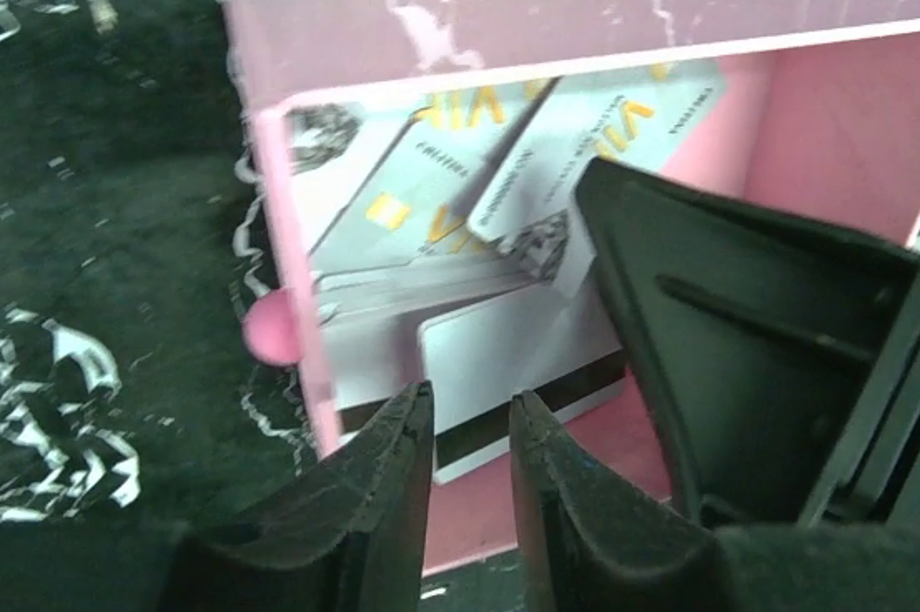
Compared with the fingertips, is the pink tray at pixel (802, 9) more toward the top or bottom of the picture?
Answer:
The pink tray at pixel (802, 9) is closer to the top edge than the fingertips.
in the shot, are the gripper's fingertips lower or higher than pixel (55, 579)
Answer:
The gripper's fingertips are higher in the shot.
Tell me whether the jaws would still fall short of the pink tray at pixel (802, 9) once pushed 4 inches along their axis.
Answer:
No
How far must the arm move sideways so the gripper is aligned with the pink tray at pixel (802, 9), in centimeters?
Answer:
7.4 centimeters right, approximately.
